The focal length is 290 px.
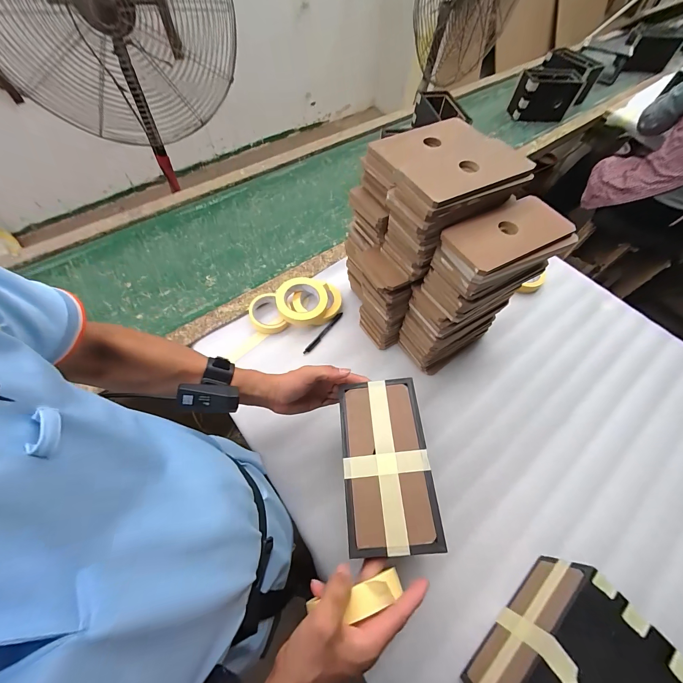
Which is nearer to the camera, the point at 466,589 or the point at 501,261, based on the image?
the point at 501,261

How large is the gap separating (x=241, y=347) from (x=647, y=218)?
143.8 centimetres

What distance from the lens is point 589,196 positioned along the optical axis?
1.194 metres

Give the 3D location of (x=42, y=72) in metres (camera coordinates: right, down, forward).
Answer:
(-1.284, -1.155, 1.261)

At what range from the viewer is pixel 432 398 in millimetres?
588

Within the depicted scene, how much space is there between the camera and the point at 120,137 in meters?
1.222

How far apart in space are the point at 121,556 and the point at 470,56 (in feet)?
5.762

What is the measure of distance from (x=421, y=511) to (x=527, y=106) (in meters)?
1.427

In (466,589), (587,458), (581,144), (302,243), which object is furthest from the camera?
(581,144)

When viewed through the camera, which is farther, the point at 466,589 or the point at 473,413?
the point at 473,413

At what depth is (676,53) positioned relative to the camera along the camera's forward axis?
4.760 ft

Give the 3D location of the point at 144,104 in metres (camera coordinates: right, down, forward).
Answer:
(-0.674, -0.810, 1.005)

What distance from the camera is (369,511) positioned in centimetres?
35.9

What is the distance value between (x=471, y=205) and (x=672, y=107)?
114.7 cm

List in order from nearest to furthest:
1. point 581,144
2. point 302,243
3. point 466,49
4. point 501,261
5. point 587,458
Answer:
point 501,261
point 587,458
point 302,243
point 466,49
point 581,144

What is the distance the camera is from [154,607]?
0.201 metres

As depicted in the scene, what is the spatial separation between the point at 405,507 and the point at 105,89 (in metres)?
1.639

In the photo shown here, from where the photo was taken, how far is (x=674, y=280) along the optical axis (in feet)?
4.940

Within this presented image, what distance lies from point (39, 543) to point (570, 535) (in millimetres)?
669

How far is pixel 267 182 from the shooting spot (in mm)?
912

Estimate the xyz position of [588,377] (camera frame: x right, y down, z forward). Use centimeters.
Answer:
(52.1, 7.6, 61.9)

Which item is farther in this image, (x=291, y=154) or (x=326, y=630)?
(x=291, y=154)

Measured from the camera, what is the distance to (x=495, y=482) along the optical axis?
52.2 cm
